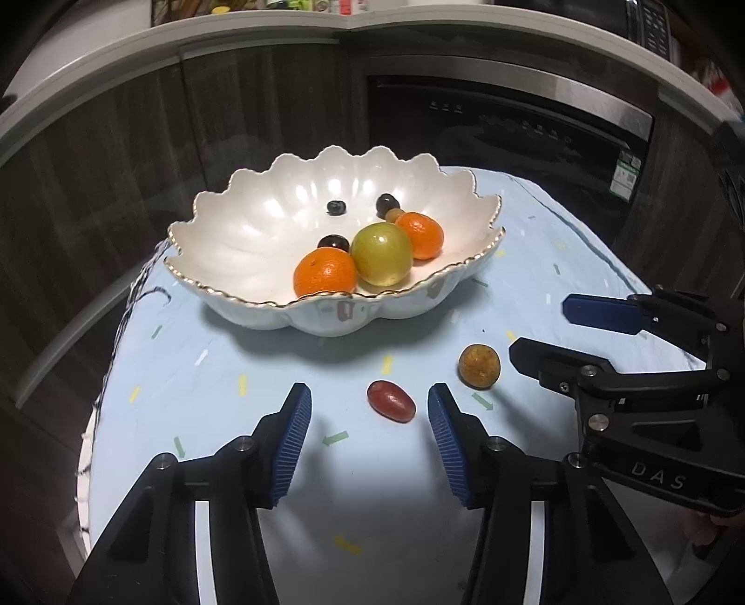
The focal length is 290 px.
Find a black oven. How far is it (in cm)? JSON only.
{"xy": [512, 139], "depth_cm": 40.4}
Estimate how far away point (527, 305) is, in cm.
21.4
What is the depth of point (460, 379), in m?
0.172
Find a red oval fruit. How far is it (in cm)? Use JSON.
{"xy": [391, 401], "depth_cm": 15.2}
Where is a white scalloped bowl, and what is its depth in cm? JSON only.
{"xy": [242, 232], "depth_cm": 27.1}
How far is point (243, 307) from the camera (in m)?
0.138
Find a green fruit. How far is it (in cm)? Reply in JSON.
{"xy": [382, 253], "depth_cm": 19.7}
